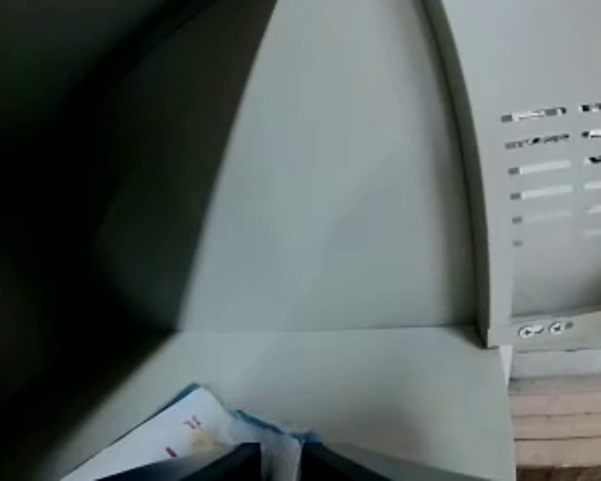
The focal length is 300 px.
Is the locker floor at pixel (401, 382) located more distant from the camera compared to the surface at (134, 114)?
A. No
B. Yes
A
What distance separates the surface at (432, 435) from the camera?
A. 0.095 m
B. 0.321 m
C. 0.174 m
A
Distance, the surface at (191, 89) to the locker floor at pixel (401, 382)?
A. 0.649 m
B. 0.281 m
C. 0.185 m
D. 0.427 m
C
